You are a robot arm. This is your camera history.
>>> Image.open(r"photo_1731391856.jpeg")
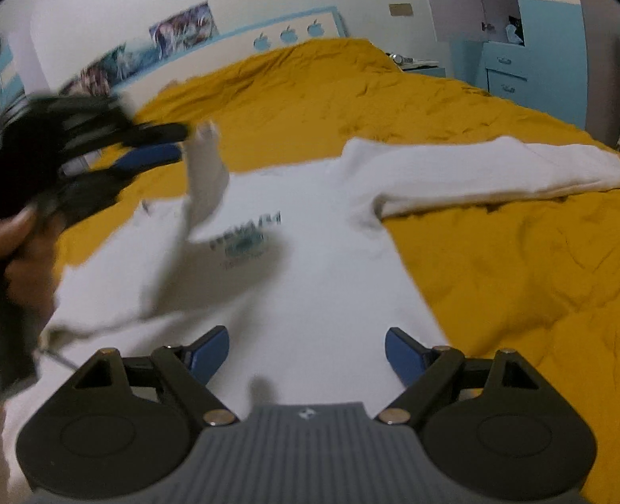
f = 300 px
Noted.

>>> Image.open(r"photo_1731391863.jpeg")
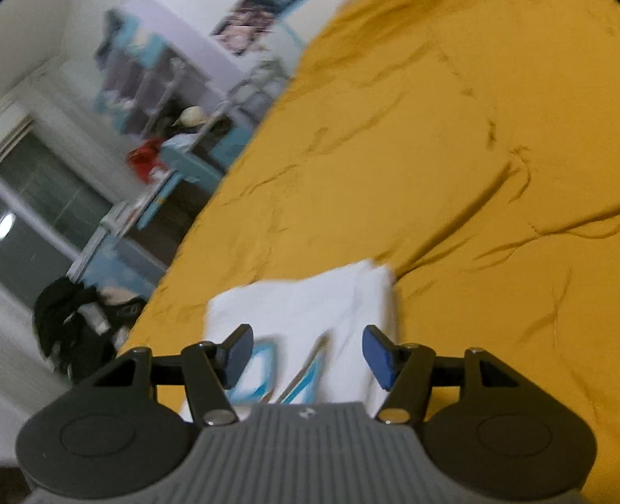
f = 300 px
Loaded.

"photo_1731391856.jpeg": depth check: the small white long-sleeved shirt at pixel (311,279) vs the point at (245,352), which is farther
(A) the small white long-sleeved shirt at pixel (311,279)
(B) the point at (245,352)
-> (A)
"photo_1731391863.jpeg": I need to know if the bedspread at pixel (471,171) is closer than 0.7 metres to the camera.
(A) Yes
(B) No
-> (A)
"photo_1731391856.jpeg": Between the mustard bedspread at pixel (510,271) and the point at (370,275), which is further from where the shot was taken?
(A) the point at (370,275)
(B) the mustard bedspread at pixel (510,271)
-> (A)
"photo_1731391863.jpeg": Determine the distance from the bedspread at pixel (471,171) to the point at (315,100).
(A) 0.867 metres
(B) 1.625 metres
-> (A)
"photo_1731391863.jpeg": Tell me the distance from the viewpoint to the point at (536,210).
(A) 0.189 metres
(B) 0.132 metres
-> (A)
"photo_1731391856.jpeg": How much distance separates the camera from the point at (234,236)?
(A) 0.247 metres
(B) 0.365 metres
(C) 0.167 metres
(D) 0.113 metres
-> (B)
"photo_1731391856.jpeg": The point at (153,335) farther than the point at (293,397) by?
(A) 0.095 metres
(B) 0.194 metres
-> (A)
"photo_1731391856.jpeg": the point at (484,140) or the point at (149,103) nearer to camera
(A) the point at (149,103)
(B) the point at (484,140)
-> (B)
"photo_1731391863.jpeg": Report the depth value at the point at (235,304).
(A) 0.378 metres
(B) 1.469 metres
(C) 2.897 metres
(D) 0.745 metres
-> (A)
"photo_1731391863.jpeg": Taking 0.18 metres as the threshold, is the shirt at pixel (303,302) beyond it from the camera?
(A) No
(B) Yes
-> (B)
